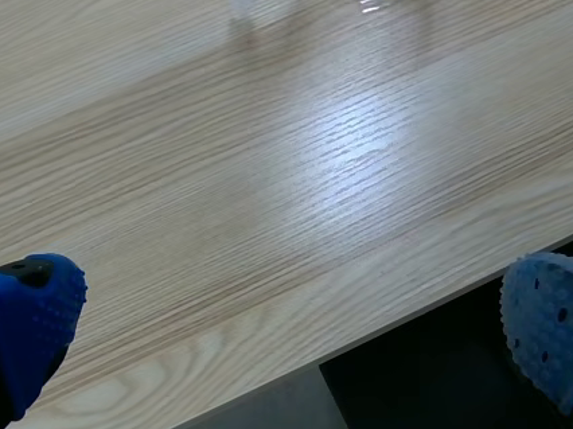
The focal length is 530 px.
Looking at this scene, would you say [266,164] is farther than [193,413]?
Yes

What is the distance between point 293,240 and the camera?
0.271 meters

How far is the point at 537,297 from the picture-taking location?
0.100 metres

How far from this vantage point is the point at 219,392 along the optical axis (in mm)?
240

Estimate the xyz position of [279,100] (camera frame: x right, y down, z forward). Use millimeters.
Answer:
(-5, -65, 309)

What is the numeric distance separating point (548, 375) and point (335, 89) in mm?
236

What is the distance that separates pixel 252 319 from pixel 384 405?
0.244m

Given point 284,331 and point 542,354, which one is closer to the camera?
point 542,354

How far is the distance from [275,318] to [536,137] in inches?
6.53

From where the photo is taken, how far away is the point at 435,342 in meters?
0.462

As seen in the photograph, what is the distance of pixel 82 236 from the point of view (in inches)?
11.05

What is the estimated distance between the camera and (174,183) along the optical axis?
291mm

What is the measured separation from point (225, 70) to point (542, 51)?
18.0cm

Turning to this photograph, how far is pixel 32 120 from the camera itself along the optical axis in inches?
12.49

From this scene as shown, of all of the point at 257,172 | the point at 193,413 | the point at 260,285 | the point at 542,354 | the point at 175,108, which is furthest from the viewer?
the point at 175,108

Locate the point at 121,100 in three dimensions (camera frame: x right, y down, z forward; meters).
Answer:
(-0.099, -0.069, 0.318)

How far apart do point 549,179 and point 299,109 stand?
5.32 inches

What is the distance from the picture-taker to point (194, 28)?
338 millimetres

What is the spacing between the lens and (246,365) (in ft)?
0.802

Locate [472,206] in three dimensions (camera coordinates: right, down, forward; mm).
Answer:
(93, -4, 273)

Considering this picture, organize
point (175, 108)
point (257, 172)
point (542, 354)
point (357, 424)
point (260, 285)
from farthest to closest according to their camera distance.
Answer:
1. point (357, 424)
2. point (175, 108)
3. point (257, 172)
4. point (260, 285)
5. point (542, 354)

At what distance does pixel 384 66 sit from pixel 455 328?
25.5cm
